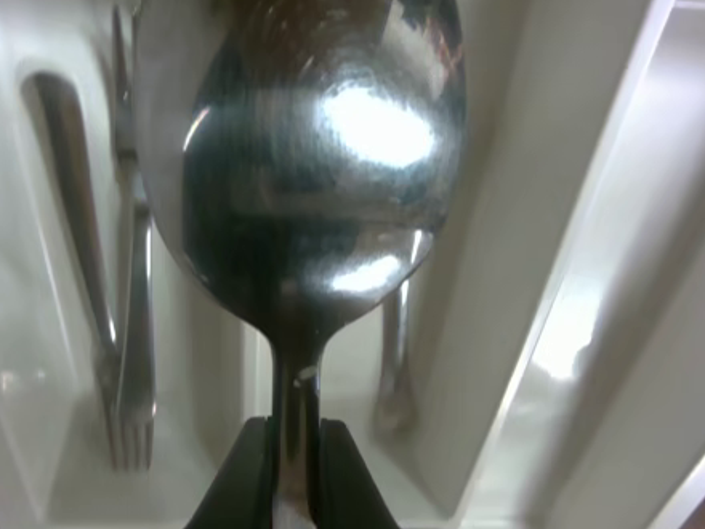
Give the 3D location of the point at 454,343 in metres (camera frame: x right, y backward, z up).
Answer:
(0.045, -0.245, -0.036)

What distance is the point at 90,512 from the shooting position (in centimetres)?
23.8

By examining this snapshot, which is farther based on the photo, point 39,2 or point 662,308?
point 662,308

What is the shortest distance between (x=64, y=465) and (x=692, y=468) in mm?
291

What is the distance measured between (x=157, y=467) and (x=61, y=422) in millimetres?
52

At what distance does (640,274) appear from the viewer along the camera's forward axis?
0.251 m

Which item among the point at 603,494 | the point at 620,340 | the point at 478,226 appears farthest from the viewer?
the point at 603,494

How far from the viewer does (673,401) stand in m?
0.258

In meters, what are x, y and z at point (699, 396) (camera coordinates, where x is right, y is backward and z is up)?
(0.151, -0.247, -0.058)

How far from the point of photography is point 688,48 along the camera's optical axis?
19.7 centimetres

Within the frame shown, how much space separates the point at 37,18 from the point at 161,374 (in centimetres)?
16.1

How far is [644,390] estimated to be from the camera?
0.272 metres

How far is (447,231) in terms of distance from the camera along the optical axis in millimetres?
225

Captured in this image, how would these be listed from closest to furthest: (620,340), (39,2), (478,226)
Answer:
(39,2) → (478,226) → (620,340)

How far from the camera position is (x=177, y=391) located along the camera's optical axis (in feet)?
0.828

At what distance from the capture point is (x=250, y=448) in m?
0.077

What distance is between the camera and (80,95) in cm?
17.4

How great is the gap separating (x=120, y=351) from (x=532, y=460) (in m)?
0.240

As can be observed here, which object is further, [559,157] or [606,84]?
[559,157]

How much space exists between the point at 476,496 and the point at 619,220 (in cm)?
19.2

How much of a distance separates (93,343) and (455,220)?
175 millimetres

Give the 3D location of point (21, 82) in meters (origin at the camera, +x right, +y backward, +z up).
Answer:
(-0.118, -0.170, 0.065)
